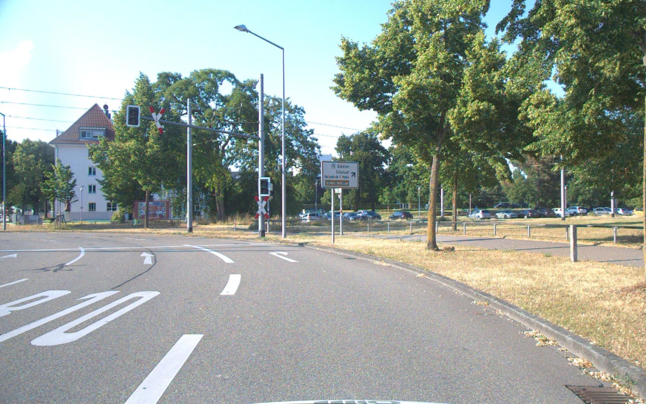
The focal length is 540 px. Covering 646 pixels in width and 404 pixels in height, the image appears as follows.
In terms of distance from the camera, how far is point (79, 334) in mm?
6735

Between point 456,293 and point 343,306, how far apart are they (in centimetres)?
255

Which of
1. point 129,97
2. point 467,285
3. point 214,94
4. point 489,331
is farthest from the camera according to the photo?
point 214,94

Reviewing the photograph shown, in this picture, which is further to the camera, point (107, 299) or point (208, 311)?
point (107, 299)

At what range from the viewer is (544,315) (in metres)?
7.17

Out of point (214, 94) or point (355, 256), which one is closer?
point (355, 256)

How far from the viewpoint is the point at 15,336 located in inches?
257

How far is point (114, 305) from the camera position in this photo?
8.65m

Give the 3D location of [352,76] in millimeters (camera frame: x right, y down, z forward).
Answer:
(793, -3867, 18100)

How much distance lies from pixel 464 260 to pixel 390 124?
5.97 metres

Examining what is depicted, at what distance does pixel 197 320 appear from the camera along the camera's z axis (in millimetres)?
7488

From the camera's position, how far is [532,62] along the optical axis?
986 cm

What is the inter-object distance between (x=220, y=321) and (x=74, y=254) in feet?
46.2

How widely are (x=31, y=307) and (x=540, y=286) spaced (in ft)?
28.0

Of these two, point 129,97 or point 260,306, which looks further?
point 129,97

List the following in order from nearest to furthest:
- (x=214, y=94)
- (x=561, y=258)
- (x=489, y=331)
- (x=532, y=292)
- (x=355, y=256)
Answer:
(x=489, y=331)
(x=532, y=292)
(x=561, y=258)
(x=355, y=256)
(x=214, y=94)

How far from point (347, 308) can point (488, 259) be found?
28.0ft

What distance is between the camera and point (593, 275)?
11581 millimetres

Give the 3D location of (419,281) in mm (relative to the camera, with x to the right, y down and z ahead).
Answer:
(1927, 1667, 11447)

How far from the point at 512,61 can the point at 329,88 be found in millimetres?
9172

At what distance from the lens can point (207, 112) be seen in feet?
148

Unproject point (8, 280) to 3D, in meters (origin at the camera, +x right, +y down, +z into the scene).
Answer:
(-6.88, 1.68, 11.70)

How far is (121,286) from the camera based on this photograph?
10.8 metres
